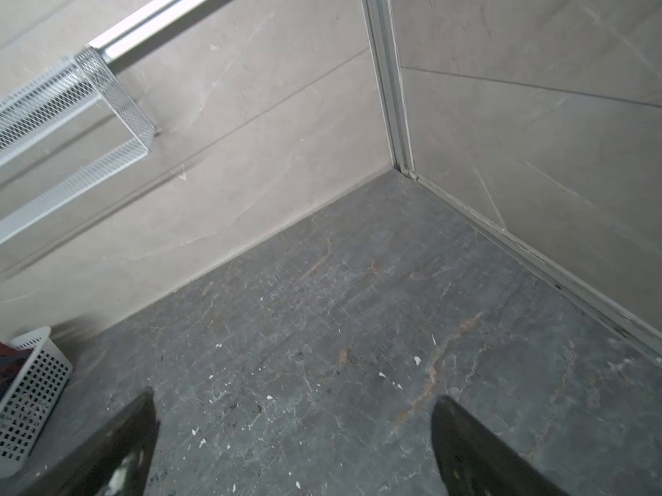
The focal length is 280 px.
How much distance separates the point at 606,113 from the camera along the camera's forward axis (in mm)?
304

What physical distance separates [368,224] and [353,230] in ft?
0.100

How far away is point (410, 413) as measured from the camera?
1.083 feet

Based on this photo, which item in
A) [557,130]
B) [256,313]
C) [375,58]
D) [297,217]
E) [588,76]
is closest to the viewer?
[588,76]

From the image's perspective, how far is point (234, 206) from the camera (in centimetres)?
60.2

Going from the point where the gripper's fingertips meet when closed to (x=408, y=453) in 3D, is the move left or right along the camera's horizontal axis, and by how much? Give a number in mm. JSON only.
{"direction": "right", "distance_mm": 93}

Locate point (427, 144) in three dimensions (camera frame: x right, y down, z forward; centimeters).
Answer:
(18.9, -19.7, 59.1)

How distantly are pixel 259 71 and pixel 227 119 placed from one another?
0.099 metres

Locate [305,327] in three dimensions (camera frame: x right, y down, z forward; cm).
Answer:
(-4.4, 12.0, 44.7)

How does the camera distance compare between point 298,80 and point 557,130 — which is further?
point 298,80

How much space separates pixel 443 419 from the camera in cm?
8.9

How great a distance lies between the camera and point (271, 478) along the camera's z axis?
1.059ft

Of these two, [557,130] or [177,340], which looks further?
[177,340]

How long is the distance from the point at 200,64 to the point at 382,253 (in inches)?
17.04

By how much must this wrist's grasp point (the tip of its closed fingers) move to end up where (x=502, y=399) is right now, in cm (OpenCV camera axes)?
(19.0, 9.8, 22.4)

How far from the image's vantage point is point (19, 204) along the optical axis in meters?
0.437

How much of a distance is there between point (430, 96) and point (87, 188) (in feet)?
1.904

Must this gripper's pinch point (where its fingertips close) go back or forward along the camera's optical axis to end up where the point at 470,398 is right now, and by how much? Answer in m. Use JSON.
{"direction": "forward", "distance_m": 0.231}

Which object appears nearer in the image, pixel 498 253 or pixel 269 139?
pixel 498 253

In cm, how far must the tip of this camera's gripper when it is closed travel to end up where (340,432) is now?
28.9

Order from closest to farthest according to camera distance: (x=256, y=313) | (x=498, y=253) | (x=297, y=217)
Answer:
(x=498, y=253) < (x=256, y=313) < (x=297, y=217)

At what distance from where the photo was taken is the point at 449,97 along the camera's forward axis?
474 mm

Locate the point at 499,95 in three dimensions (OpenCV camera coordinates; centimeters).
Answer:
(21.6, -18.7, 39.6)

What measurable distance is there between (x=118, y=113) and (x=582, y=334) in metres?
0.621

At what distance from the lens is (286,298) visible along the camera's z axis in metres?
0.500

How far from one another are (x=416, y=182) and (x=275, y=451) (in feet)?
1.757

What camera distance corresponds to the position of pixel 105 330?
620 millimetres
